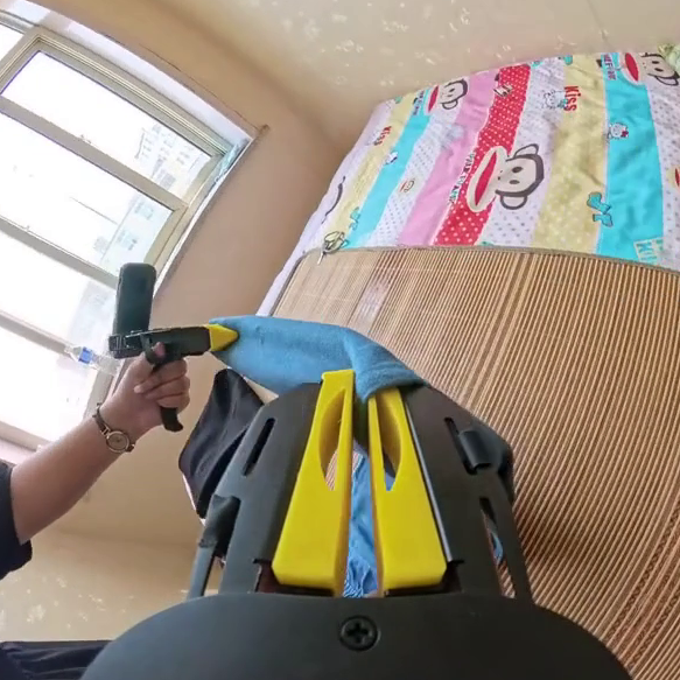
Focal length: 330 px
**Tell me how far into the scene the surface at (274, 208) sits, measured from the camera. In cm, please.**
169.0 centimeters

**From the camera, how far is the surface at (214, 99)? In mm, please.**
1363 millimeters

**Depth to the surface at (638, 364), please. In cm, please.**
36.6 centimeters

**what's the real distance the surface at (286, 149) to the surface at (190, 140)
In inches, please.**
21.7 inches

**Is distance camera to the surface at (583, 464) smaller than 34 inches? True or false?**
true

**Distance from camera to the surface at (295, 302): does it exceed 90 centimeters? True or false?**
true

